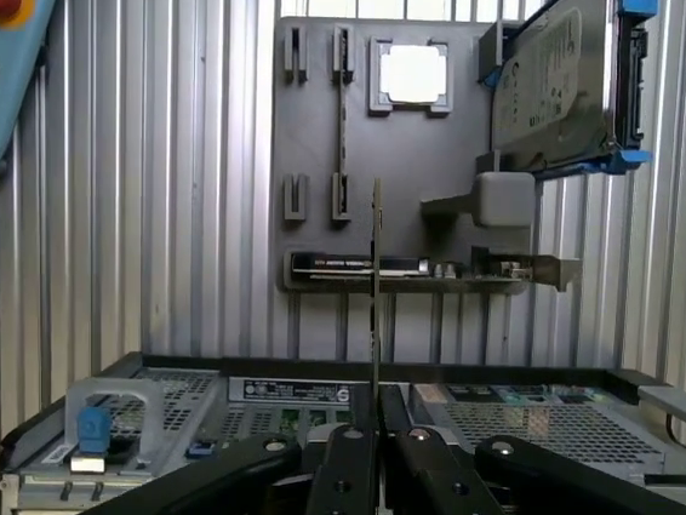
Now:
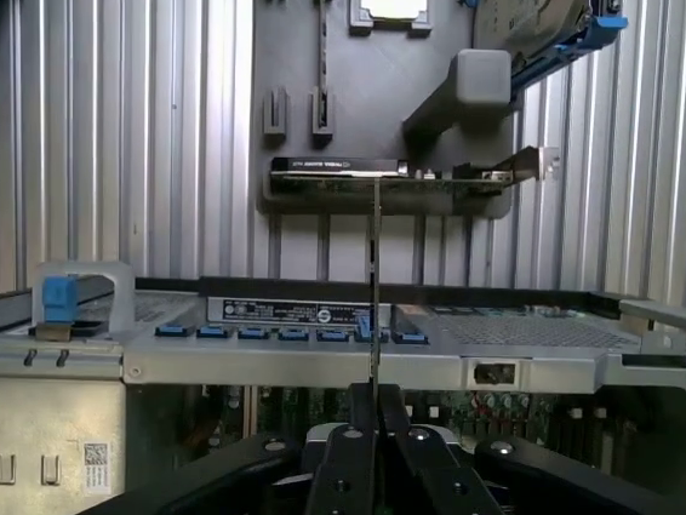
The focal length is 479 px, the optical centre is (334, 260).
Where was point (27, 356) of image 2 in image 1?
[63, 491]
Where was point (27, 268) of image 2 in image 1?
[51, 345]
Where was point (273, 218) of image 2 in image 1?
[292, 297]
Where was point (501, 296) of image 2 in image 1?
[518, 374]
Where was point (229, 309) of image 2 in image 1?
[250, 389]
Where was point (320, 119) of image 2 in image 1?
[340, 205]
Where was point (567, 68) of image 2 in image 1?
hidden
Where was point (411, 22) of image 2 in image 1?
[430, 105]
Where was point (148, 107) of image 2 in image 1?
[169, 187]
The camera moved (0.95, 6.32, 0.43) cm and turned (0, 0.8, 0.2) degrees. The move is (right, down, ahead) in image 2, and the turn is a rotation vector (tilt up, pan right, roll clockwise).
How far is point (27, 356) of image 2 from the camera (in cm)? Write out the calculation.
Match in image 1: (63, 491)
Lens distortion: small
Corrected for the turn = (63, 491) rotated by (0, -0.8, -0.2) degrees = (55, 494)
Shift in y = 494 − 356 = 138 px
Pixels from centre = 494 − 260 = 234 px
Depth = (focal length × move down − pixels from centre × move ahead) ÷ shift = (479 × 6.32 − 234 × 0.43) ÷ 138 = (3027.28 − 100.62) ÷ 138 = 2926.66 ÷ 138 = 21.2 cm
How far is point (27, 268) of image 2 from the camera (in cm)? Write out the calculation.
Match in image 1: (51, 345)
Lens distortion: small
Corrected for the turn = (51, 345) rotated by (0, -0.8, -0.2) degrees = (42, 347)
Shift in y = 347 − 268 = 79 px
Pixels from centre = 347 − 260 = 87 px
Depth = (focal length × move down − pixels from centre × move ahead) ÷ shift = (479 × 6.32 − 87 × 0.43) ÷ 79 = (3027.28 − 37.41) ÷ 79 = 2989.87 ÷ 79 = 37.8 cm
